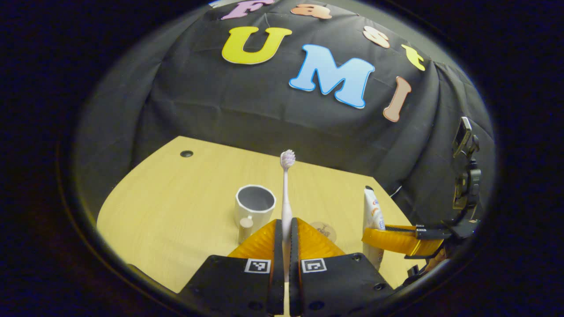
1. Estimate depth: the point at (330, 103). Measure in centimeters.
59.2
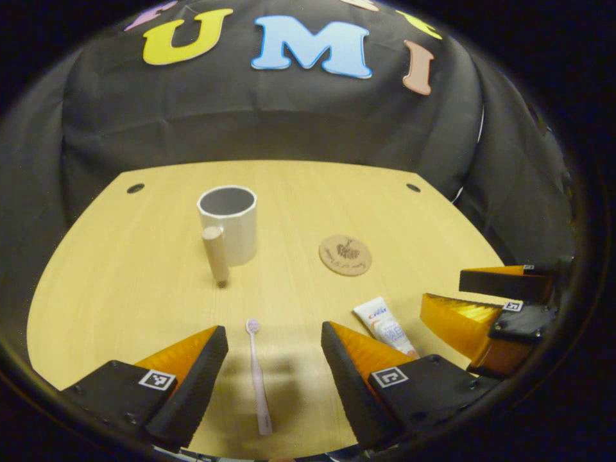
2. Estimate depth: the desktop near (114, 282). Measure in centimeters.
23.8
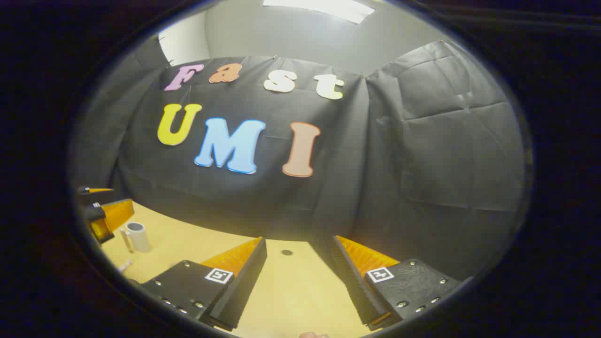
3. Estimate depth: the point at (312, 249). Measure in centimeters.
61.5
